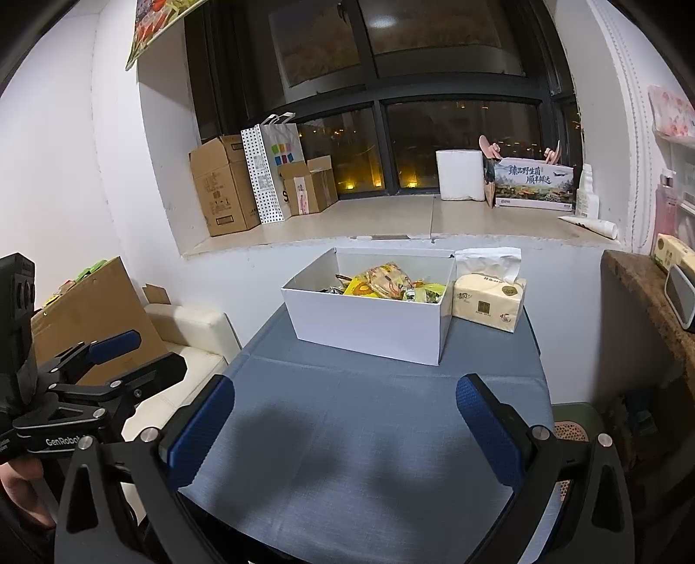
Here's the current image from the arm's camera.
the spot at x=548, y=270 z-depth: 49.6 centimetres
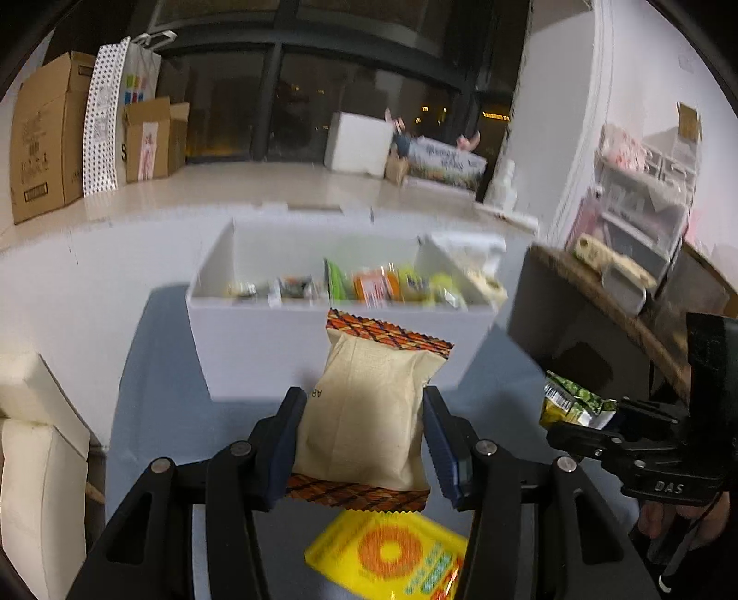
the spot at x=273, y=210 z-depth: 39.3 centimetres
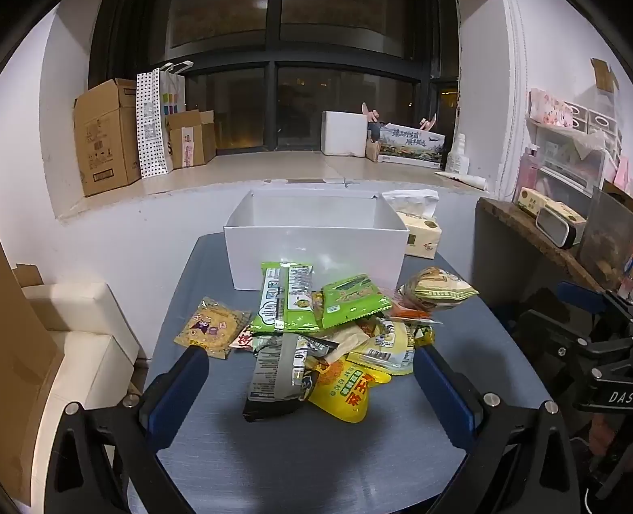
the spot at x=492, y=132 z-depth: 62.2 centimetres
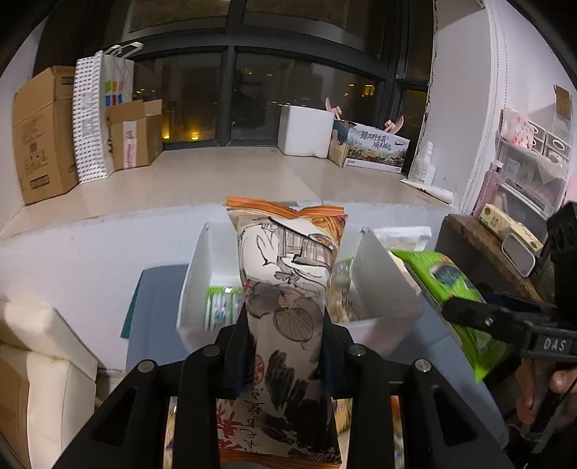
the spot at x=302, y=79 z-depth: 75.4 centimetres
